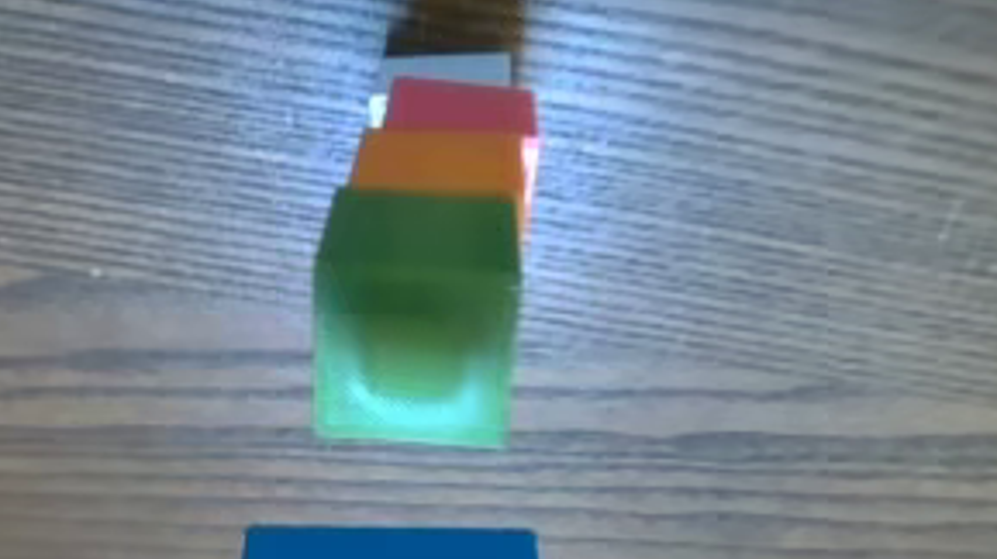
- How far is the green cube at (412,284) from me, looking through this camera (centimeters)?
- roughly 14.2 centimeters
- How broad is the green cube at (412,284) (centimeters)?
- roughly 2.6 centimeters
